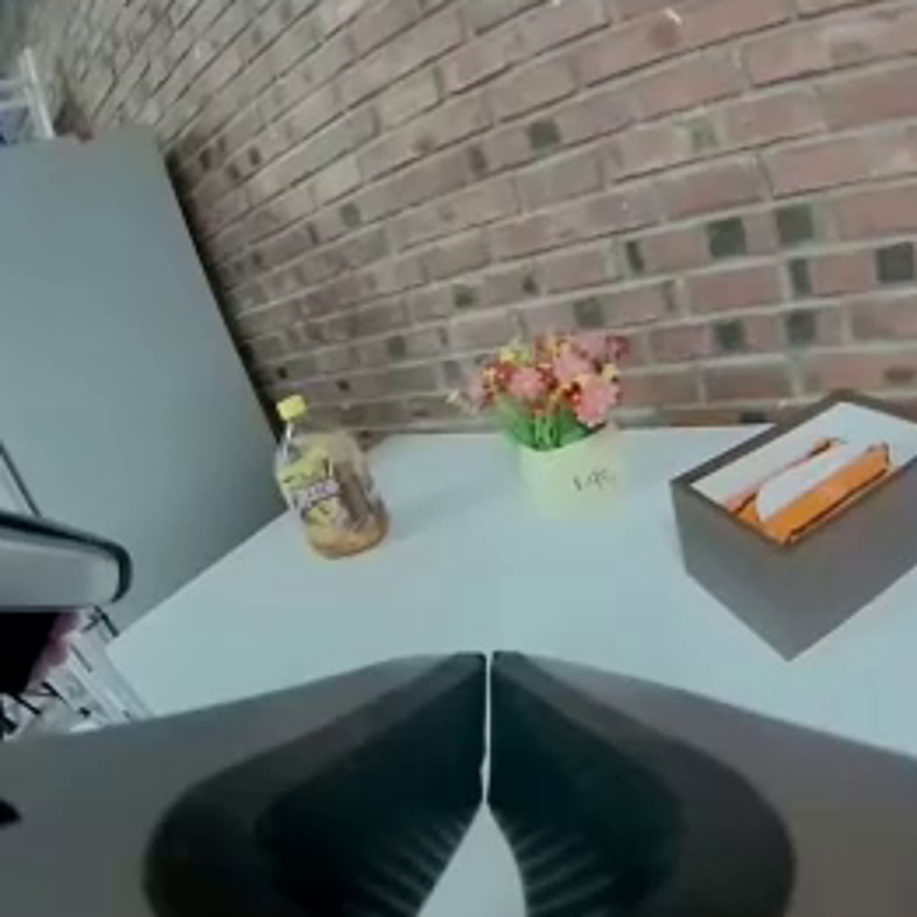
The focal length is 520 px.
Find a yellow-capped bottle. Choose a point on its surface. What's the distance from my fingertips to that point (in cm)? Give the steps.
Where the fingertips would meet: pixel (467, 646), depth ≈ 10.7 cm
Yellow-capped bottle: pixel (330, 488), depth ≈ 59.5 cm
Ahead = object depth − fingertip depth = 59.5 − 10.7 = 48.8 cm
Right of the fingertips ≈ -19.1 cm
Down from the fingertips ≈ 5.1 cm
Straight-line distance = √(ahead² + right² + down²) = √(48.8² + (-19.1)² + 5.1²) = 52.7 cm
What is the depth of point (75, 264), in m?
0.793
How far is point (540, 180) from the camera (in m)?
0.649
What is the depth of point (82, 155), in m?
0.793
